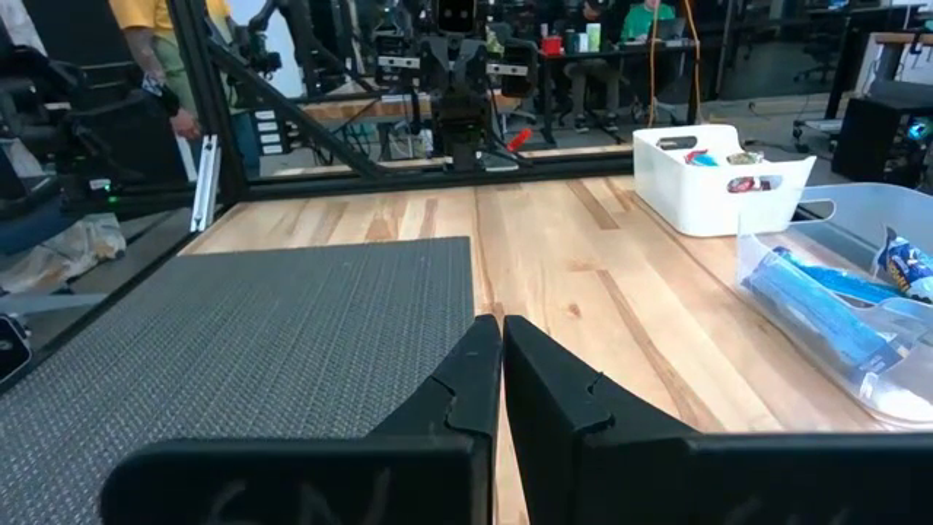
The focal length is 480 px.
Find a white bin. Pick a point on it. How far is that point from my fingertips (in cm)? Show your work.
Where the fingertips would meet: at (509, 339), depth ≈ 10.9 cm
White bin: at (685, 190), depth ≈ 50.4 cm
Forward = object depth − fingertip depth = 50.4 − 10.9 = 39.5 cm
Right of the fingertips ≈ 22.7 cm
Down from the fingertips ≈ -9.1 cm
Total distance = √(forward² + right² + down²) = √(39.5² + 22.7² + (-9.1)²) = 46.5 cm
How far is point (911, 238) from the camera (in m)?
0.386
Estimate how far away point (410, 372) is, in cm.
34.9
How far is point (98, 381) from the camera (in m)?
0.361
